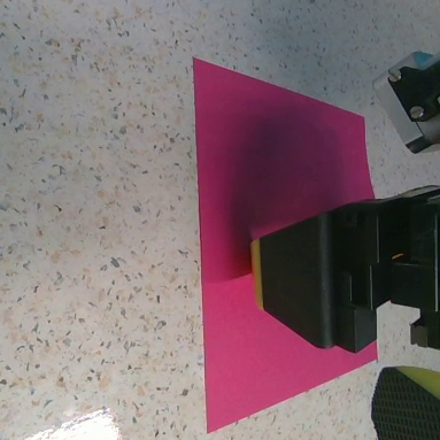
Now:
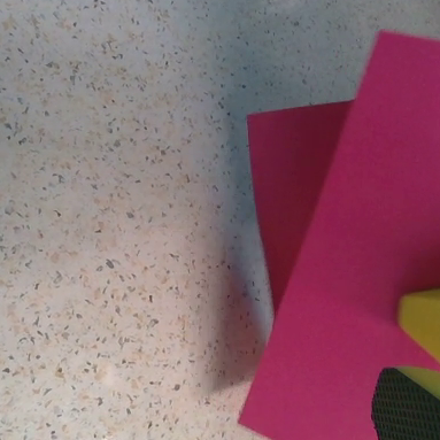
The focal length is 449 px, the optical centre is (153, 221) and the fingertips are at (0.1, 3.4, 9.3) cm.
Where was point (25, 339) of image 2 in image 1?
[24, 347]
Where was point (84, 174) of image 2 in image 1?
[87, 164]
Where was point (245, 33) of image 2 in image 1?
[259, 10]
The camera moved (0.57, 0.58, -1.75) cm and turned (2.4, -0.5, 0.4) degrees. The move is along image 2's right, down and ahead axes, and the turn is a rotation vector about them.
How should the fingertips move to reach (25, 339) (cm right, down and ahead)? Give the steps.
Match in image 1: (24, 347)
Lens distortion: small
Without the rotation = (24, 347) rotated by (-2.4, 0.5, -0.4) degrees = (28, 368)
Disparity in y = 368 - 339 = 29 px
Pixels from centre = 368 - 221 = 147 px
Depth = (focal length * move down - pixels from centre * move ahead) / disparity = (449 * 0.58 - 147 * (-1.75)) / 29 = (260.42 - (-257.25)) / 29 = 517.67 / 29 = 17.9 cm
Right of the camera = (x - centre x) * depth / focal length = (25 - 153) * 17.9 / 449 = -5.1 cm
Down from the camera = (y - centre y) * depth / focal length = (339 - 221) * 17.9 / 449 = 4.7 cm
From the fingertips = (right, down, depth) - fingertips = (-5.1, 4.7, 17.9) - (0.1, 3.4, 9.3) = (-5.2, 1.3, 8.6) cm
Between the fingers? no
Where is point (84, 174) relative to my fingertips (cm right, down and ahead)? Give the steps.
Match in image 1: (87, 164)
Lens distortion: small
Without the rotation = (87, 164) rotated by (-2.4, 0.5, -0.4) degrees = (91, 184)
Disparity in y = 184 - 174 = 10 px
Pixels from centre = 184 - 221 = -37 px
Depth = (focal length * move down - pixels from centre * move ahead) / disparity = (449 * 0.58 - (-37) * (-1.75)) / 10 = (260.42 - 64.75) / 10 = 195.67 / 10 = 19.6 cm
Right of the camera = (x - centre x) * depth / focal length = (84 - 153) * 19.6 / 449 = -3.0 cm
Down from the camera = (y - centre y) * depth / focal length = (174 - 221) * 19.6 / 449 = -2.1 cm
From the fingertips = (right, down, depth) - fingertips = (-3.0, -2.1, 19.6) - (0.1, 3.4, 9.3) = (-3.1, -5.5, 10.3) cm
Between the fingers? no
